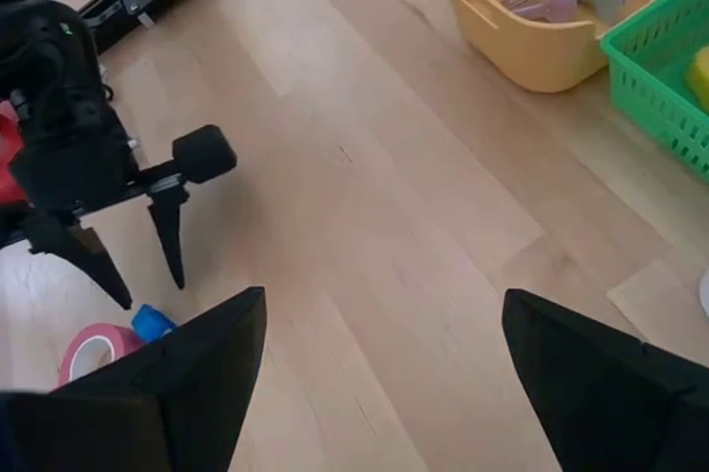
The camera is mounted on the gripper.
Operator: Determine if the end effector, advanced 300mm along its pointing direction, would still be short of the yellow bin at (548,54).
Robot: No
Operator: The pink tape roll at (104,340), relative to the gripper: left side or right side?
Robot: Left
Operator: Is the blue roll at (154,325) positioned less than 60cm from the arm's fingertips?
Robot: Yes
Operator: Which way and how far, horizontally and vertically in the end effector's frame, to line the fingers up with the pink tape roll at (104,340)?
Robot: Left by 19.9cm, down by 13.6cm
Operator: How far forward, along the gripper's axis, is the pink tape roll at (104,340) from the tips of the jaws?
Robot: About 18.0cm
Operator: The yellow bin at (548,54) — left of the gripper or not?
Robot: No
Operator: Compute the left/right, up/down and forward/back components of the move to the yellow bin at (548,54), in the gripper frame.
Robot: Right by 11.1cm, up by 6.7cm, forward by 18.5cm
